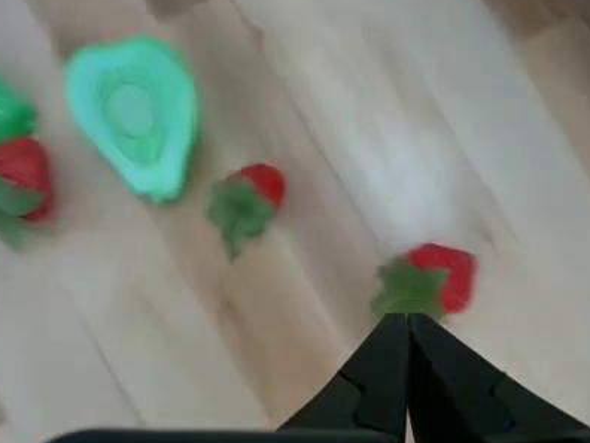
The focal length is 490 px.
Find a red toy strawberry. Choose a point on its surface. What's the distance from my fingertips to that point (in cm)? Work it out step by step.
Where the fingertips would meet: pixel (409, 334), depth ≈ 10.9 cm
Red toy strawberry: pixel (249, 193), depth ≈ 18.9 cm
Ahead = object depth − fingertip depth = 18.9 − 10.9 = 8.0 cm
Right of the fingertips ≈ -5.4 cm
Down from the fingertips ≈ -4.1 cm
Total distance = √(ahead² + right² + down²) = √(8.0² + (-5.4)² + (-4.1)²) = 10.5 cm
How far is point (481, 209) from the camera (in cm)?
21.5
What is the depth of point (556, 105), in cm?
22.1
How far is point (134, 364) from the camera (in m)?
0.20
